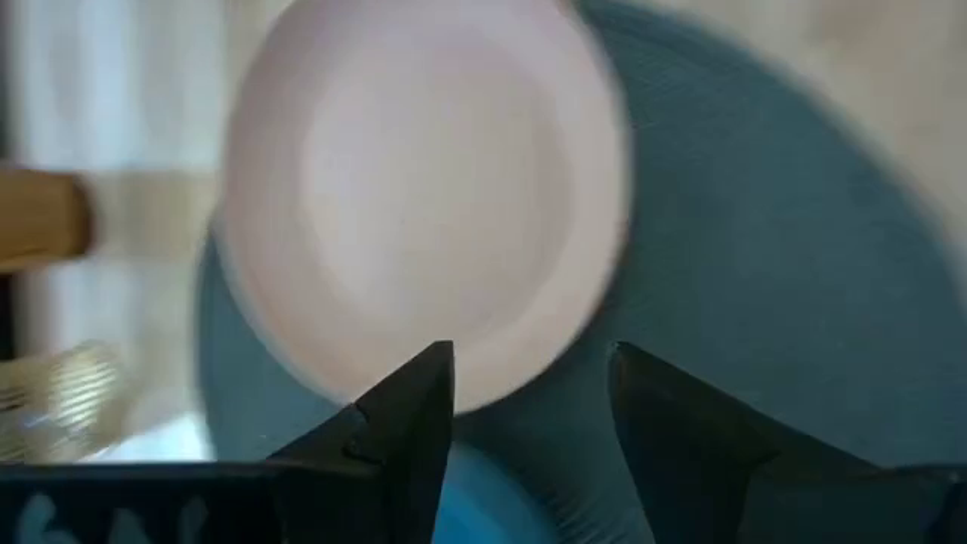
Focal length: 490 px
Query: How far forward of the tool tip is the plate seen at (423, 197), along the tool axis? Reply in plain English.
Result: Moving straight along its axis, the tool tip reaches the level of the plate seen at (423, 197) after 0.131m.
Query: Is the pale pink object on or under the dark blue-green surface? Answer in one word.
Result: On
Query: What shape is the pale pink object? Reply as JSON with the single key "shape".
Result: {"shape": "round"}
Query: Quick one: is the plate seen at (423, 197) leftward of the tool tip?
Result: yes
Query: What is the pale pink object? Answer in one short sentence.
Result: It is a plate or shallow dish.
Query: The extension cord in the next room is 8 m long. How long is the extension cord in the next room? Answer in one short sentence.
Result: The extension cord is 8 m long.
